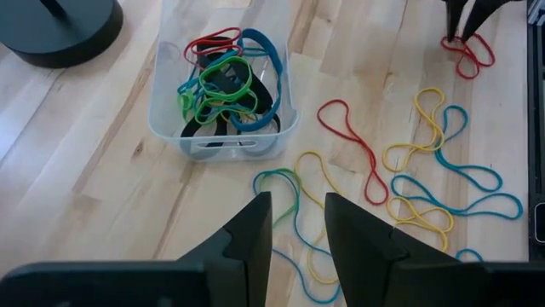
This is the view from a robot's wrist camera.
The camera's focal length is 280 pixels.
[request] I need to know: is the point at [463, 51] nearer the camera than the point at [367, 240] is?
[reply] No
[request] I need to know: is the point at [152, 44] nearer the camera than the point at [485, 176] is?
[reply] No
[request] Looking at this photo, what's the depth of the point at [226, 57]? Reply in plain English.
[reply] The camera is separated from the point at [226, 57] by 31.7 cm.
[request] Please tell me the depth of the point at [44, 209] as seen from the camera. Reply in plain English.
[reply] From where the picture was taken, the point at [44, 209] is about 29.5 cm away.
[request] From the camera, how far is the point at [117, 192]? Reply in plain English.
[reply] Measured from the camera, the point at [117, 192] is 30.4 cm away.
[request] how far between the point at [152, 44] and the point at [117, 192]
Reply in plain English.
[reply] The real-world distance between the point at [152, 44] and the point at [117, 192] is approximately 20.8 cm.
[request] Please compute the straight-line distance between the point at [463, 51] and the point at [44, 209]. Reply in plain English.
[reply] Straight-line distance, the point at [463, 51] to the point at [44, 209]: 56.3 cm.
